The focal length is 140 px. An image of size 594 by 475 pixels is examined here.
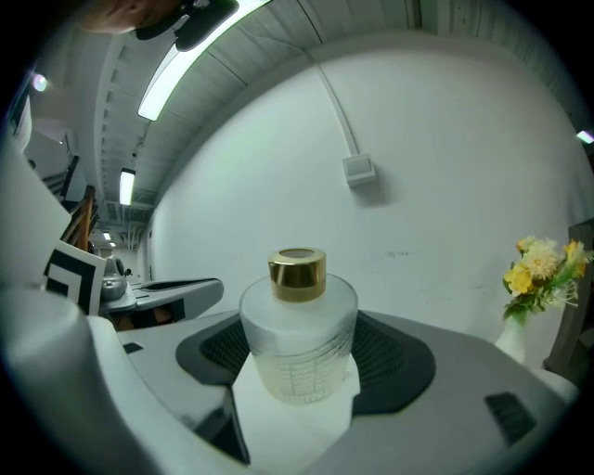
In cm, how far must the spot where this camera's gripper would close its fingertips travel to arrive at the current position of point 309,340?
4.9

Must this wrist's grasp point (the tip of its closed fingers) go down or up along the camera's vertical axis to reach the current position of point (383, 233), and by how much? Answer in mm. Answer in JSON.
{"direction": "up", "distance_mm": 72}

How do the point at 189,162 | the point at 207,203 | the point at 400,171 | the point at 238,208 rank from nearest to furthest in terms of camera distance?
the point at 400,171 → the point at 238,208 → the point at 207,203 → the point at 189,162

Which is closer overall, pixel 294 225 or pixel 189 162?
pixel 294 225

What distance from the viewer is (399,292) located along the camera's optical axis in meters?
0.330

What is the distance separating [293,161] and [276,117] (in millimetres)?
340

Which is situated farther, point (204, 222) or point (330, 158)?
point (204, 222)

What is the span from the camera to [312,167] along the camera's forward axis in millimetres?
473

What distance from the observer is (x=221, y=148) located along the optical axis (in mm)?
793

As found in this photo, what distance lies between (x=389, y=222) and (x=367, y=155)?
0.668ft

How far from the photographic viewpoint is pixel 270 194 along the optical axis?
557 millimetres

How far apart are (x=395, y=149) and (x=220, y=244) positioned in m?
0.882

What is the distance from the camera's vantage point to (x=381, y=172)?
0.364 meters

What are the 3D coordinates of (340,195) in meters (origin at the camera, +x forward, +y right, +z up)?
(0.424, 0.134, 0.143)

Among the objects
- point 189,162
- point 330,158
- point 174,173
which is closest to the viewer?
point 330,158

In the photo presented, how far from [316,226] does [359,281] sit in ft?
0.720

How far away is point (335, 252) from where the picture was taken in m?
0.423

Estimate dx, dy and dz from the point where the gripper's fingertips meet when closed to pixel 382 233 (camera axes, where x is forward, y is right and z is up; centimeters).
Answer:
(25.5, 24.8, 7.2)

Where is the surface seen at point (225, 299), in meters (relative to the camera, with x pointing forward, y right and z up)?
(0.684, -0.401, -0.325)

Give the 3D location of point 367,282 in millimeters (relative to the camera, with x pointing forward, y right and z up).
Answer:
(375, 201, -124)

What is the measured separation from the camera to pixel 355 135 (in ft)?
1.316

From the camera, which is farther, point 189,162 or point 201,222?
point 189,162

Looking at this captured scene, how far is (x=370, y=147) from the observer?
37.8 cm

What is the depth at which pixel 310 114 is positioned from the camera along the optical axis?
0.486 m

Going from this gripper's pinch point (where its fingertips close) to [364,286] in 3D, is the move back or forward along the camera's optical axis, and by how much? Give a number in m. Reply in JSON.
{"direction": "forward", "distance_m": 0.272}

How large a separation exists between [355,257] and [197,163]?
141.5 centimetres

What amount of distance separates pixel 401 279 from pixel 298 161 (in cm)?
53.3
